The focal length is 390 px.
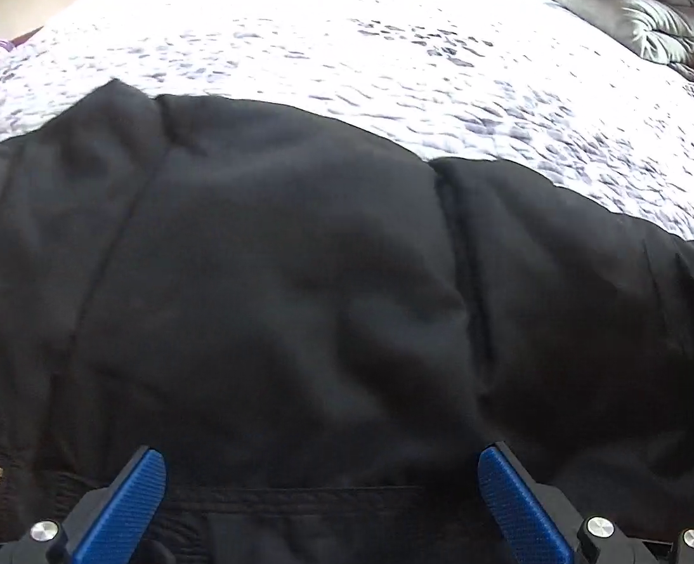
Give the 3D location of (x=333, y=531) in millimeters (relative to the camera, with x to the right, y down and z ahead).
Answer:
(-3, 80, 106)

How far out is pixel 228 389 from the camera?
11.8 centimetres

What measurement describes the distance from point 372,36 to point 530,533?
0.491 m

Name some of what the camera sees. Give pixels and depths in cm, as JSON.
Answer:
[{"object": "grey quilted bedspread", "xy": [450, 68], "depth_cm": 36.5}]

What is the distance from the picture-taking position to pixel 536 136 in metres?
0.297

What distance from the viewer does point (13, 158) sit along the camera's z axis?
0.156 meters

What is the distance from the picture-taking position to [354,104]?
0.968ft

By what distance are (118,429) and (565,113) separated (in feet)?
1.501

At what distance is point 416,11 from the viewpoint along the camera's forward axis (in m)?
0.508

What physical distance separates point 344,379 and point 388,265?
43mm

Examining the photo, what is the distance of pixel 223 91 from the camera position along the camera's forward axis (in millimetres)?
296

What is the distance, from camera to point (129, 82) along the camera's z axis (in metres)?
0.309

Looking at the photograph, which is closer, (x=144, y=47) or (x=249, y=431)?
(x=249, y=431)

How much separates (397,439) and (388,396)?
0.015m

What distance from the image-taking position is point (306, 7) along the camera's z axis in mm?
473

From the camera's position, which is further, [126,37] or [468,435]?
[126,37]

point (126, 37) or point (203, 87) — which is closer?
point (203, 87)

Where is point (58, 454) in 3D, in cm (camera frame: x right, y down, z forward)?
(-10.4, 5.9, 10.1)
